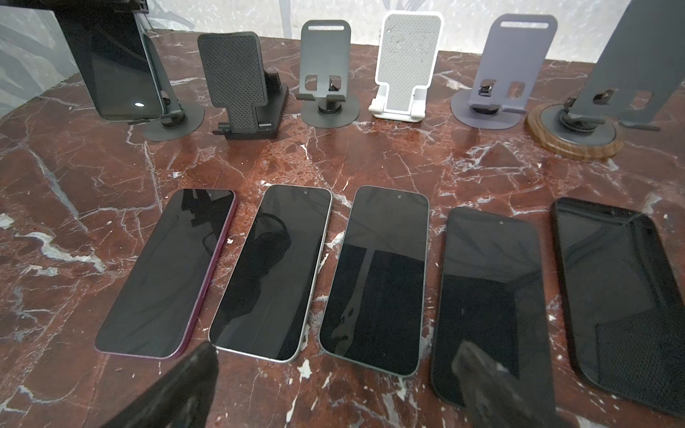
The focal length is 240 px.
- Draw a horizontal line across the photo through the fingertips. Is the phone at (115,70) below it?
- no
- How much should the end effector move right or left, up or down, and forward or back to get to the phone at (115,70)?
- 9 in left, 4 in up and 10 in forward
